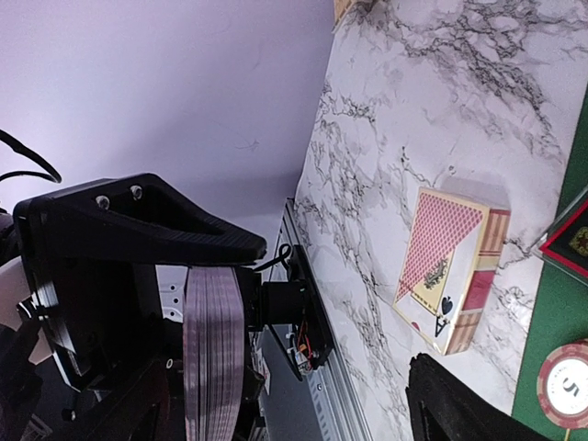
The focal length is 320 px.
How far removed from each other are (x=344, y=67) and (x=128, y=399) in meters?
0.410

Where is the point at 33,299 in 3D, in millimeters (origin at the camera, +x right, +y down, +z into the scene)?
(-115, 37, 108)

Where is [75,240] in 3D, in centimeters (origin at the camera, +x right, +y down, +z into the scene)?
(-7.4, 0.8, 9.4)

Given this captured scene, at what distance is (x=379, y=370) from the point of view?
10.05 inches

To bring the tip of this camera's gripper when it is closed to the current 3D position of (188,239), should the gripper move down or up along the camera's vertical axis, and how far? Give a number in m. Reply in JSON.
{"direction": "up", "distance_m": 0.045}

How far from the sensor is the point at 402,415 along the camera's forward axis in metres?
0.210

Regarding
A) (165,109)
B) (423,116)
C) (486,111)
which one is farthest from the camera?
(165,109)

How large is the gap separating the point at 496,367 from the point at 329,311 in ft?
0.834

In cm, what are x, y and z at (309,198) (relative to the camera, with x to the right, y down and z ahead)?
(3.5, -3.0, 48.8)

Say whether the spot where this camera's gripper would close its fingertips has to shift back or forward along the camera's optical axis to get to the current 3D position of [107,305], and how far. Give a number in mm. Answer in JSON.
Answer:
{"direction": "forward", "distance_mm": 34}

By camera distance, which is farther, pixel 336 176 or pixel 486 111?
pixel 336 176

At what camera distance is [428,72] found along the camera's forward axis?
8.43 inches

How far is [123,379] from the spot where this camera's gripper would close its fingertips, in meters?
0.084

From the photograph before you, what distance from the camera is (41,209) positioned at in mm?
91

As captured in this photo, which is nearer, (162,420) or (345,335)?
(162,420)

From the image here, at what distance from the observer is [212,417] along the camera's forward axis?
84mm

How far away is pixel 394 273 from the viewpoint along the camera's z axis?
0.253m

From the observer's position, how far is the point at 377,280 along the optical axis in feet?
0.921

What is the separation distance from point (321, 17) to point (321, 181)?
25.6cm

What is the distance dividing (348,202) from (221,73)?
0.286 meters

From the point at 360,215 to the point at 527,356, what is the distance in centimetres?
22.2

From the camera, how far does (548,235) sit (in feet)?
0.372

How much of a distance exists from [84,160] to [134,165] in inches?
3.85

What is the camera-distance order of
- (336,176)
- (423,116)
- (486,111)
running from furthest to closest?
(336,176)
(423,116)
(486,111)

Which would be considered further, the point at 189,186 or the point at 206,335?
the point at 189,186

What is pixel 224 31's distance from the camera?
1.345ft

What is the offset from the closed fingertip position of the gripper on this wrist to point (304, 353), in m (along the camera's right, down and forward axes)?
(0.023, 0.130, 0.308)
